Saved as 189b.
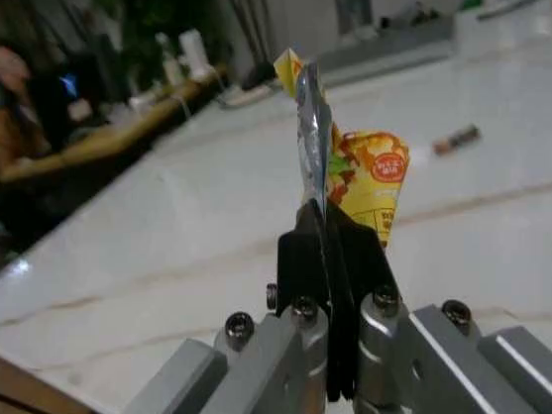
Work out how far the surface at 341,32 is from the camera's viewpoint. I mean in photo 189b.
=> Approximately 180.1 centimetres.
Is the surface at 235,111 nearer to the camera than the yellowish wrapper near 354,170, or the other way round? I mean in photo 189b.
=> The yellowish wrapper near 354,170.
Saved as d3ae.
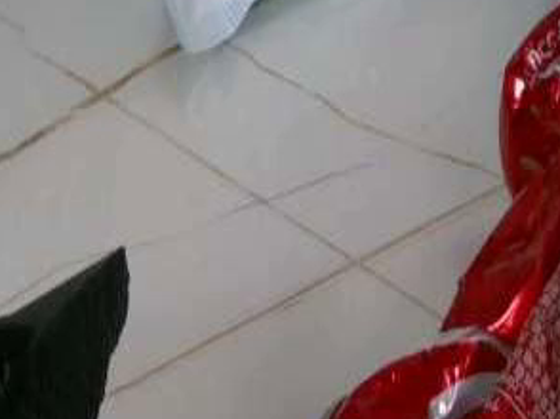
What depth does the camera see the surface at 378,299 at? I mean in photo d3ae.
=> Approximately 17.0 centimetres.
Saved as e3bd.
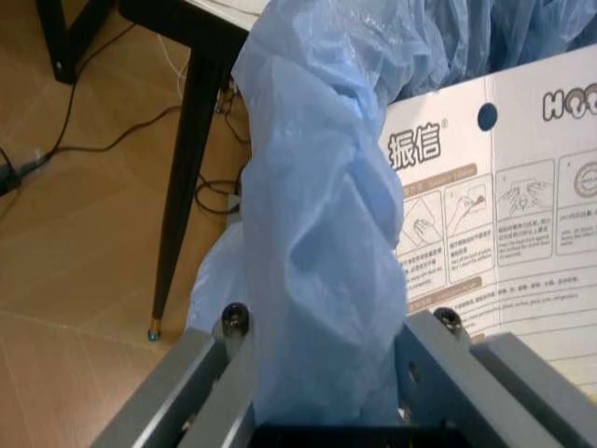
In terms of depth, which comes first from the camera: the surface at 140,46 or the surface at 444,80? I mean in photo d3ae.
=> The surface at 444,80.
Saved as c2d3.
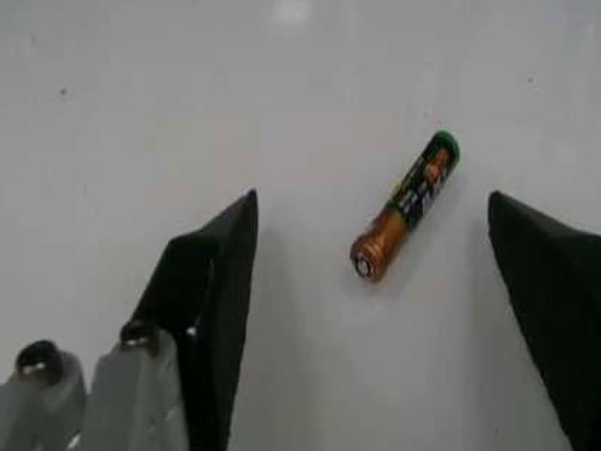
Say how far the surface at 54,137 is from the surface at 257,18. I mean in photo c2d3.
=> Approximately 7.9 centimetres.
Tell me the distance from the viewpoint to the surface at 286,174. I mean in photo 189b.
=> Approximately 40.5 centimetres.
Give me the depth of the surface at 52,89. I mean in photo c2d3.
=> Approximately 17.1 centimetres.
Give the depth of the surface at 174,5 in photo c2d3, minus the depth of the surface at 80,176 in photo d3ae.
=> -3.3 centimetres.
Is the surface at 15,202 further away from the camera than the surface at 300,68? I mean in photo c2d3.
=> No.
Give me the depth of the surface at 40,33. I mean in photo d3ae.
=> Approximately 29.0 centimetres.
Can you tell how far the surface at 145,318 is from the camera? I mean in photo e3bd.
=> Approximately 86.4 centimetres.
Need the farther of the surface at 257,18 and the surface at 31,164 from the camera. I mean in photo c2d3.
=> The surface at 257,18.
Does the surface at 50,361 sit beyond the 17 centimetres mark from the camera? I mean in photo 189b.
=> Yes.
